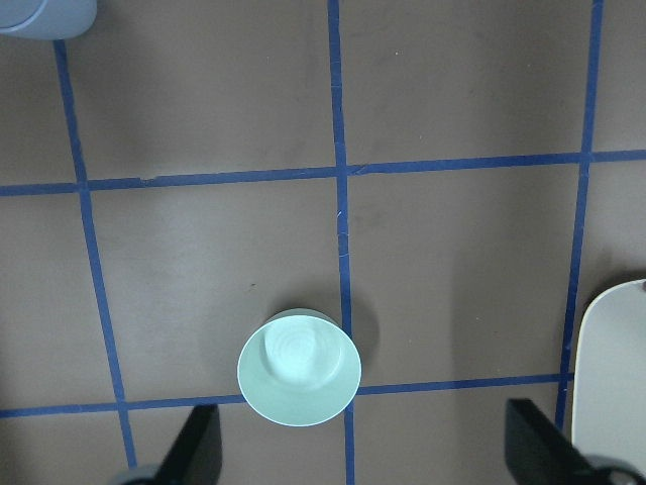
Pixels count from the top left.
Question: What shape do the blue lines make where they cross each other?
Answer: They form a grid of roughly rectangular cells.

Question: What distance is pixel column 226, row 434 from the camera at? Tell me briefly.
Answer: About 518 millimeters from the camera.

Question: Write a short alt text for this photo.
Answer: A robot gripper's view of a pale green bowl on a grey-brown surface marked with a blue grid.

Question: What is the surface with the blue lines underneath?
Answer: The pale green bowl and other items

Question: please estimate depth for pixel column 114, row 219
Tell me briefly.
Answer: Close to 452 millimeters.

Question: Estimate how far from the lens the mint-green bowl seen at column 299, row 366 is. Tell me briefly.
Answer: Maybe 497 millimeters.

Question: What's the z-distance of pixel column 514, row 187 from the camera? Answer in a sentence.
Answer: The camera is 457 millimeters from pixel column 514, row 187.

